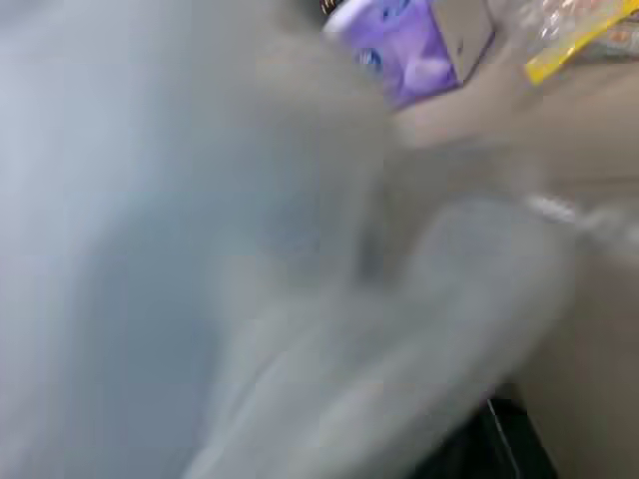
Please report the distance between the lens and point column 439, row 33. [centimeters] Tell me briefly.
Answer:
From where the picture was taken, point column 439, row 33 is about 23 centimeters away.
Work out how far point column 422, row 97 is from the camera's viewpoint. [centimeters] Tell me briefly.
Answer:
The camera sees point column 422, row 97 at a depth of 26 centimeters.
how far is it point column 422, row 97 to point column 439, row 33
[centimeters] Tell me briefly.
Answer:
The distance from point column 422, row 97 to point column 439, row 33 is 4 centimeters.
